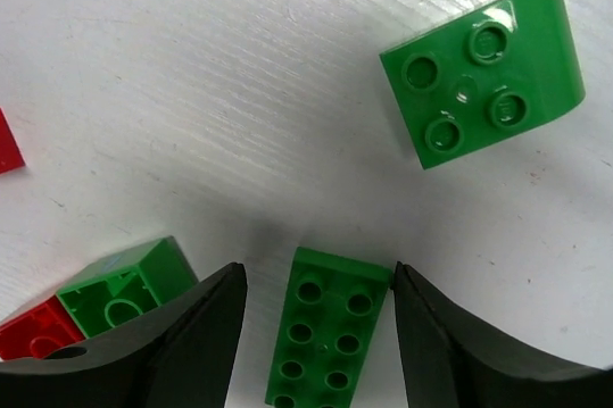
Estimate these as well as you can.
1. After a quarter turn clockwise of the image, which of the green two-by-four brick at (325, 339) or the green two-by-two lies closer to the left edge?
the green two-by-four brick
2. After rotating the image 180 degrees, would the green two-by-four brick at (325, 339) be shown lower than the green two-by-two?
no
3. Under the rule 'ignore the green two-by-two unless it is the farther of it and the green two-by-four brick at (325, 339) from the lens', is the green two-by-two ignored?
yes
4. Suppose this photo were printed on window glass so it reads correctly from indoors. Seen from indoors, is the green two-by-two to the right or left of the green two-by-four brick at (325, 339)?
right
5. If the image were rotated 180 degrees in its own plane, which side of the green two-by-two would the green two-by-four brick at (325, 339) be on, left or right?
right
6. Relative to the green two-by-two, does the green two-by-four brick at (325, 339) belong to the foreground or the background of the shot?
the background
